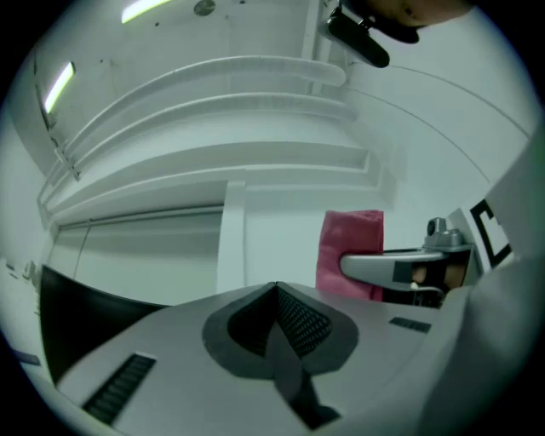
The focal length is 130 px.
[request] Where along the depth axis is pixel [190, 294], counting from the camera (centimetres)? Digits only.
[reply] 50.8
[request] Give the depth of pixel [304, 154] relative to the camera. (Unit: centimetres) Digits only.
[reply] 76.3
[request] Along the viewing direction, how far away is pixel [208, 183] (centimetres)? Digits only.
[reply] 64.0
[request] Please report the distance between the lens and pixel [263, 106]. (Unit: centimetres) Digits only.
[reply] 52.0
[request] Could you work out the distance between pixel [175, 241] and pixel [263, 106] (centimetres)? Digits only.
[reply] 88.6
